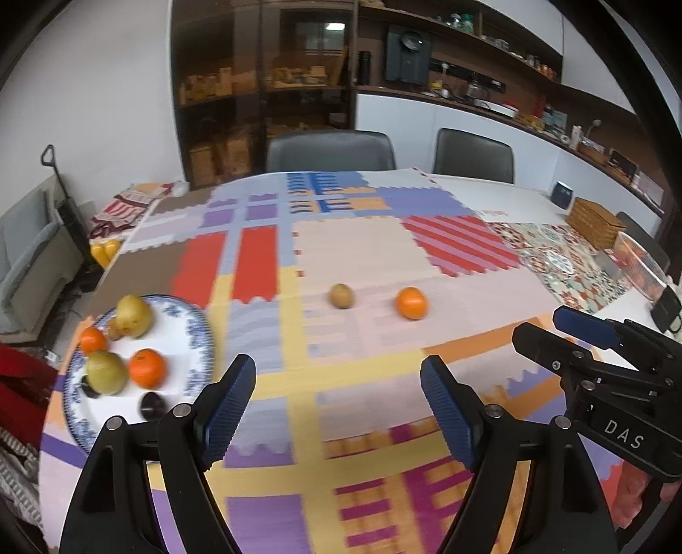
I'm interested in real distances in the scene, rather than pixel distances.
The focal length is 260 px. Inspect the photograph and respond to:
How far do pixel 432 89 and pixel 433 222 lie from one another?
4.303ft

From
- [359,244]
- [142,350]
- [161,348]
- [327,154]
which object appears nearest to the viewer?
[142,350]

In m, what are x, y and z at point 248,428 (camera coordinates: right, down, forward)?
(-0.075, 0.116, 0.188)

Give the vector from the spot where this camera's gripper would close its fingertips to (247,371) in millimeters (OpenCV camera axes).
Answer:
(-38, -1, -28)

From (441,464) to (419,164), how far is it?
1.287m

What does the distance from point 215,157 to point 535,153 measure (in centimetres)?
191.2

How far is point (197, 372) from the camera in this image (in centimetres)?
21.1

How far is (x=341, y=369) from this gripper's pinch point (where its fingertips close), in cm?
11.2

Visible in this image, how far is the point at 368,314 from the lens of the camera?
28.6cm

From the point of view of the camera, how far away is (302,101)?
111.8cm

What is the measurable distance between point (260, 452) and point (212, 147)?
134.8 centimetres

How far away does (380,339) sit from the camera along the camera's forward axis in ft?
0.863

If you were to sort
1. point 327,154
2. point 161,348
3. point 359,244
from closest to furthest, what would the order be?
1. point 161,348
2. point 359,244
3. point 327,154

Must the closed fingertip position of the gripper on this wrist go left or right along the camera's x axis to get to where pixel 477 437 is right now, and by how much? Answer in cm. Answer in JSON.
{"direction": "right", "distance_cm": 4.2}

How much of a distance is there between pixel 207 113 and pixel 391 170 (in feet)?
3.336

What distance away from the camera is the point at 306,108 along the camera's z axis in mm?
1155

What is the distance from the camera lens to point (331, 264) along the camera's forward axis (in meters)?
0.351

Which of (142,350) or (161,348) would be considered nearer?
(142,350)

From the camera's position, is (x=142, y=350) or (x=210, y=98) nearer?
(x=142, y=350)

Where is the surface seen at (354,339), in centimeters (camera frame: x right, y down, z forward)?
(1.7, 5.0, 26.1)

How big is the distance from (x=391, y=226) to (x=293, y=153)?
0.387 m

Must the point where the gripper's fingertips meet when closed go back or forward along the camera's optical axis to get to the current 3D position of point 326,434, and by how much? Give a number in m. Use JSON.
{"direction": "forward", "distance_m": 0.059}

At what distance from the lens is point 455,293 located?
12.42 inches

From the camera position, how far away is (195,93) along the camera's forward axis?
85.3 centimetres

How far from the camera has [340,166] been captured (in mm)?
667

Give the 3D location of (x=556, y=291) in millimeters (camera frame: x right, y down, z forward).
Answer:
(369, 3, 329)

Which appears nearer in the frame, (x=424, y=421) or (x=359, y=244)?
(x=424, y=421)
